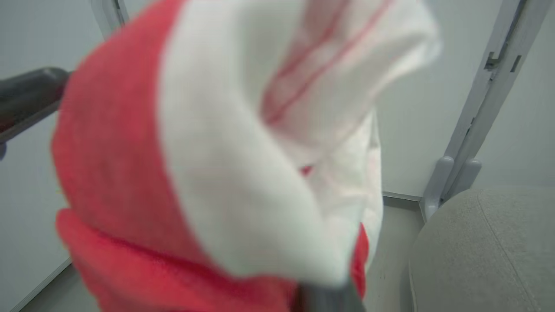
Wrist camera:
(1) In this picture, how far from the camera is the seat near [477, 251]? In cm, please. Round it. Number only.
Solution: 27
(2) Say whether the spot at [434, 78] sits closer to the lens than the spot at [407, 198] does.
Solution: yep
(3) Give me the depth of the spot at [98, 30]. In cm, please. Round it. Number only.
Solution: 56
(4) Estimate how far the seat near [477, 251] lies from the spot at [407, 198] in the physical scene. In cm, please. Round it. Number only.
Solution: 45
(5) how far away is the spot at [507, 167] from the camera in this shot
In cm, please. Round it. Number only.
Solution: 54
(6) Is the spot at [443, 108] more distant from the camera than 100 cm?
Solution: nope
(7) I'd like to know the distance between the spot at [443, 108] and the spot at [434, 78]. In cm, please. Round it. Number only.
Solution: 8
